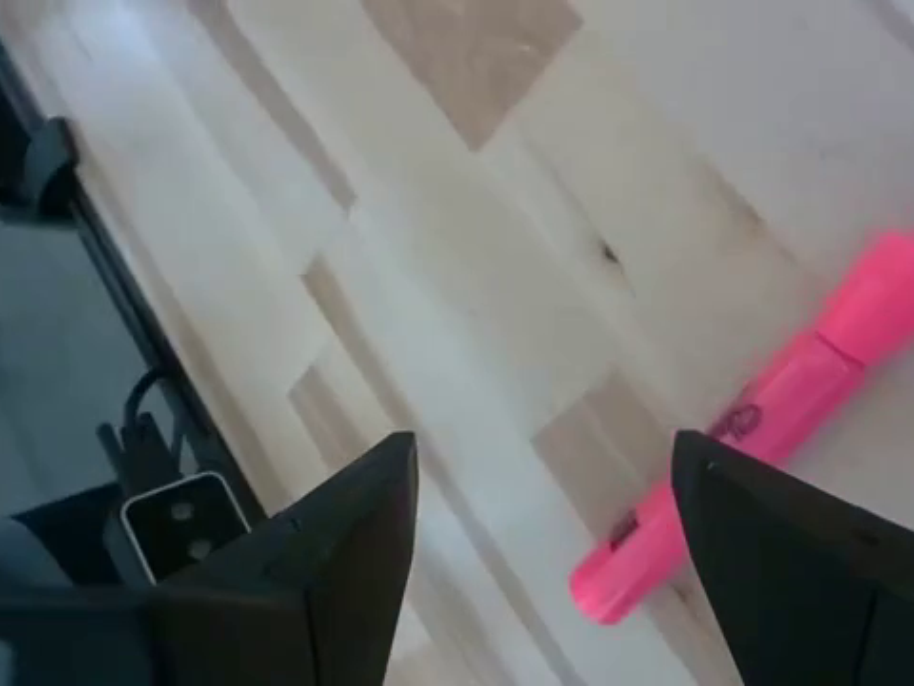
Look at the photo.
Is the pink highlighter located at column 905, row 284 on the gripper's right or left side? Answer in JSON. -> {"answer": "right"}
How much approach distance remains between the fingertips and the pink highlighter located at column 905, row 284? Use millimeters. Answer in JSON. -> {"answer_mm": 15}
